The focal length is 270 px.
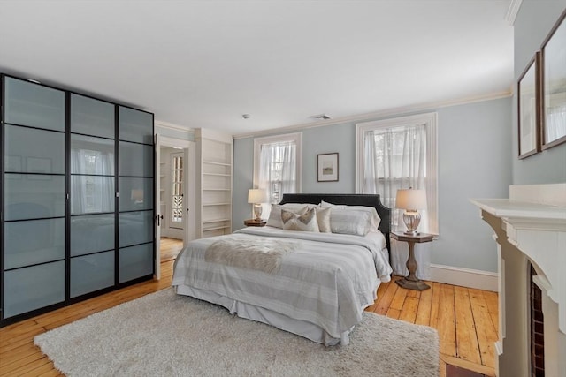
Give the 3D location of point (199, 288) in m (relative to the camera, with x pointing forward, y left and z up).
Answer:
(2.84, 0.89, -1.07)

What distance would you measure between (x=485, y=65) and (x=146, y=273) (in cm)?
473

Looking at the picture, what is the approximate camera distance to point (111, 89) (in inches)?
121

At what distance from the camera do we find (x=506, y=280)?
1558mm

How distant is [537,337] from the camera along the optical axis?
4.46ft

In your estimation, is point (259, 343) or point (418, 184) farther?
point (418, 184)

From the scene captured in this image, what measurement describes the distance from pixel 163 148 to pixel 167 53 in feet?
16.0

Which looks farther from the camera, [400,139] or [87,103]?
[400,139]

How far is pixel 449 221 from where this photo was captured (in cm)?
352

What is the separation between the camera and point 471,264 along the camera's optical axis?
3393mm

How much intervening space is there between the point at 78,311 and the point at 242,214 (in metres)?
3.12

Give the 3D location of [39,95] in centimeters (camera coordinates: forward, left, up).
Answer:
(275, 253, 96)

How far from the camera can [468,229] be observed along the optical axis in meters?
3.41

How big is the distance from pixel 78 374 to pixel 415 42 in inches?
137

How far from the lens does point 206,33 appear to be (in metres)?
1.98

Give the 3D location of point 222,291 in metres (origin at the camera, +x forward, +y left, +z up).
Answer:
(2.64, 0.60, -1.03)

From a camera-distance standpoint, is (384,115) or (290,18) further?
(384,115)

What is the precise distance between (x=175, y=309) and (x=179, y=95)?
8.12 ft

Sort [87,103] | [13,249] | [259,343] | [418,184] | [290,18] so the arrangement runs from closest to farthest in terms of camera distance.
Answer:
[290,18], [259,343], [13,249], [87,103], [418,184]

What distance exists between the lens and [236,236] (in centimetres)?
327

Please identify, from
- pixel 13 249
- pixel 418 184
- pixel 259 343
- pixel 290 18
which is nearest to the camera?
pixel 290 18

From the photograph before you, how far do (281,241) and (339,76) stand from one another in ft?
6.08

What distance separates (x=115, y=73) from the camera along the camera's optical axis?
2.66 m
